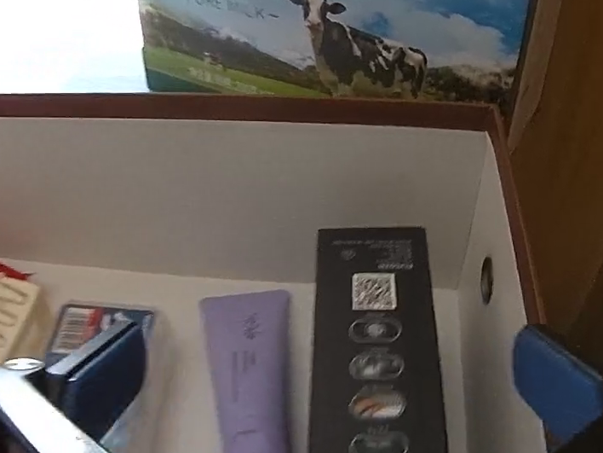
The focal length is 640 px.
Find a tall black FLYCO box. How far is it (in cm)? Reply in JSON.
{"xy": [376, 424], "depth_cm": 19.1}
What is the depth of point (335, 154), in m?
0.27
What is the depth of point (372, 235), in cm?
25.3
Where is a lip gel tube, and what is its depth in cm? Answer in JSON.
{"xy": [244, 328], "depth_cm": 29.8}
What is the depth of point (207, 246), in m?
0.32
